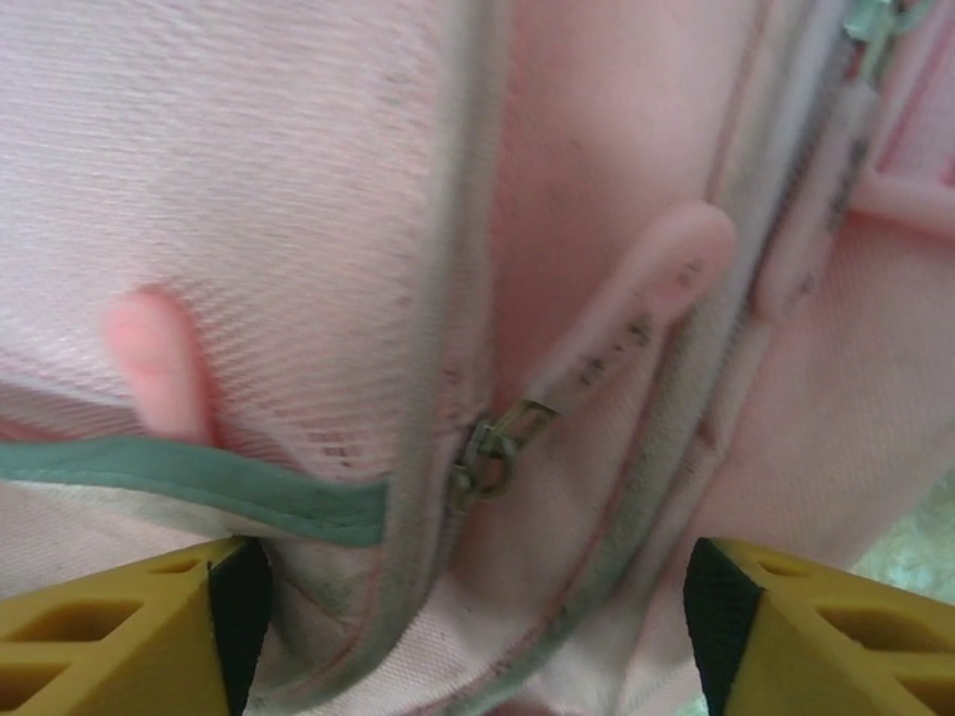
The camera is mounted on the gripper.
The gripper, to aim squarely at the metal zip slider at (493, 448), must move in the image up.
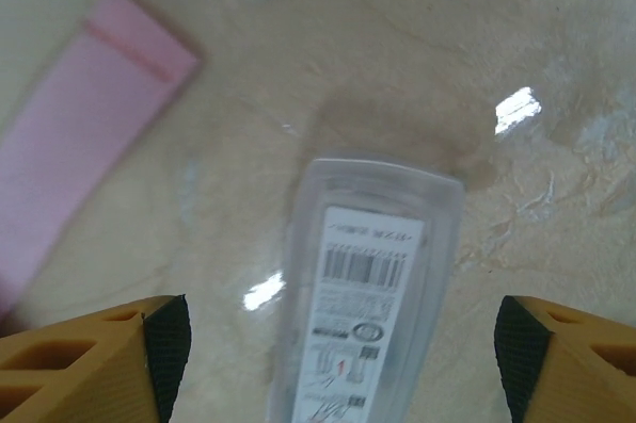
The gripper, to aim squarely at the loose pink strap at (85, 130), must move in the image up.
